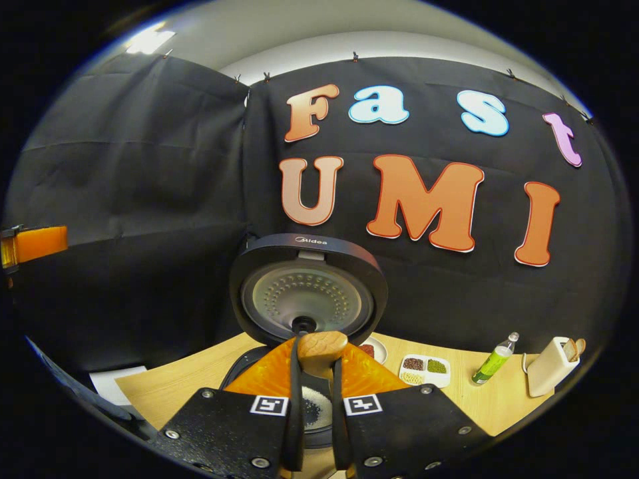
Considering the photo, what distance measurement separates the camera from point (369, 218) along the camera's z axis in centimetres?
72.4

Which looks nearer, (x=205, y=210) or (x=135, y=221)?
(x=135, y=221)

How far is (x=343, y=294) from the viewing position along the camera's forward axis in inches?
11.34

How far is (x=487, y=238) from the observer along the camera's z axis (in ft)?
1.718

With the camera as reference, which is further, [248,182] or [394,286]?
[248,182]

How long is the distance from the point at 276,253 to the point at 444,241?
1.880 ft

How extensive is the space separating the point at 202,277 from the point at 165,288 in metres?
0.198

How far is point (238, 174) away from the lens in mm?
1024

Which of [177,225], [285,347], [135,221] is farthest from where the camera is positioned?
[177,225]

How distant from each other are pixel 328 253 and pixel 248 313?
0.625 feet

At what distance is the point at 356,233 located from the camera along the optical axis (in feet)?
2.480

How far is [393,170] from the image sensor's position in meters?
0.659

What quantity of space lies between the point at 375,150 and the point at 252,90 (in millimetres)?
955

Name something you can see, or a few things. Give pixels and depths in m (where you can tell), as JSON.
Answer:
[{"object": "green bottle", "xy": [490, 366]}, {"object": "white toaster", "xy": [551, 366]}, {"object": "small plate", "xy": [377, 346], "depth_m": 0.569}, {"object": "wooden table", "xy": [178, 388]}, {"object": "wooden spoon", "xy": [322, 347], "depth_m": 0.109}, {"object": "rice cooker", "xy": [309, 296], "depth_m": 0.301}]

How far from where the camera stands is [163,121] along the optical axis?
56.3cm

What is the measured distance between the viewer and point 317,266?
0.259 m

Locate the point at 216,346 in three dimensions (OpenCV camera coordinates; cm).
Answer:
(-30.5, 36.0, 50.5)

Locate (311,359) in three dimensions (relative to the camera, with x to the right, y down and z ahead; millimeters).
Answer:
(-4, 79, 106)
